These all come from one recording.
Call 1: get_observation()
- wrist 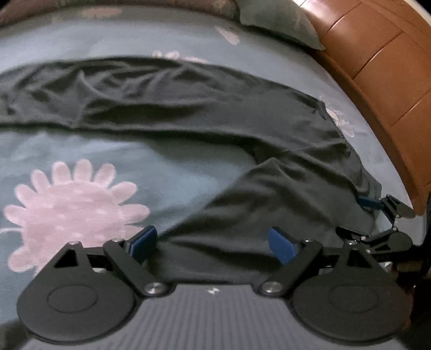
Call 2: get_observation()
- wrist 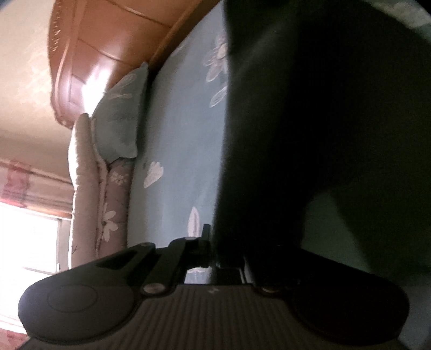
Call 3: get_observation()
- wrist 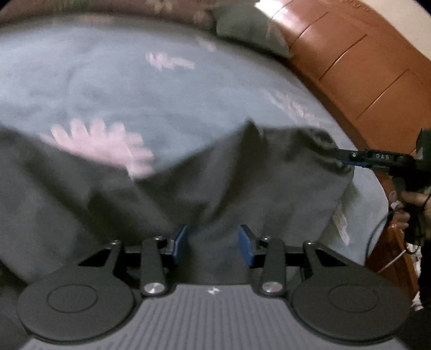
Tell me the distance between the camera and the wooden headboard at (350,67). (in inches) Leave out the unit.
24.7

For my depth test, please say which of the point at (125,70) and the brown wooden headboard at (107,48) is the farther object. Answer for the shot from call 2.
point at (125,70)

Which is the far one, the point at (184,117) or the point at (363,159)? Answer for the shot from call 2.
point at (184,117)

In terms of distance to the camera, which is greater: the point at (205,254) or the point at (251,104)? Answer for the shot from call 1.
point at (251,104)

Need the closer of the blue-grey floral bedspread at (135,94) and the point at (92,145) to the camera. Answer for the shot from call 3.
point at (92,145)

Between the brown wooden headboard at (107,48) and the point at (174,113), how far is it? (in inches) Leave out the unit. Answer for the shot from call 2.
22.0

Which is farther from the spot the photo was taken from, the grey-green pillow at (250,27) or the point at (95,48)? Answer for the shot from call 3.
grey-green pillow at (250,27)

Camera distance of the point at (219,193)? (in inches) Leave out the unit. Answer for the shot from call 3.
7.2

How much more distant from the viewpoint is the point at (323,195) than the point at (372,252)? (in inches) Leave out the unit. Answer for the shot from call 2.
1.8

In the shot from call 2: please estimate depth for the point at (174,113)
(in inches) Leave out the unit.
19.1

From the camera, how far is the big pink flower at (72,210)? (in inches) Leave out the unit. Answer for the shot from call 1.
5.6

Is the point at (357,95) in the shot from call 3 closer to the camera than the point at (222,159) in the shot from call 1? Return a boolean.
false

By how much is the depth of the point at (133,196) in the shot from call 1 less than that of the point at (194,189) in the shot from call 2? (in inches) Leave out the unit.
6.4

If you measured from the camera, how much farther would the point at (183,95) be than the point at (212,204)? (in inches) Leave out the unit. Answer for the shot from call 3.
4.5

